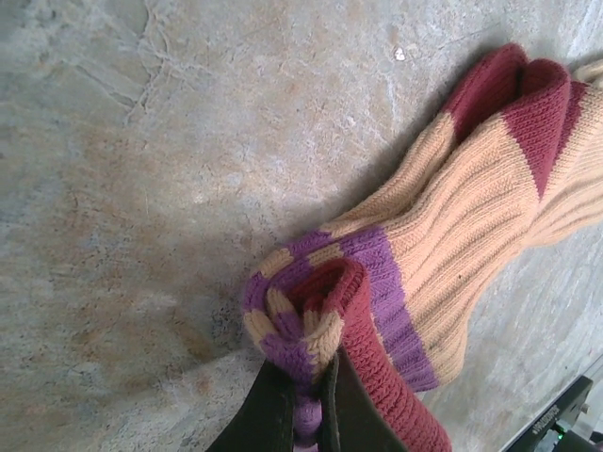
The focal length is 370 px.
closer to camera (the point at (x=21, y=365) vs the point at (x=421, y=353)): The point at (x=21, y=365)
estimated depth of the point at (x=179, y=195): 76 millimeters
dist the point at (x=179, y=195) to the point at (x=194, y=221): 7 millimeters
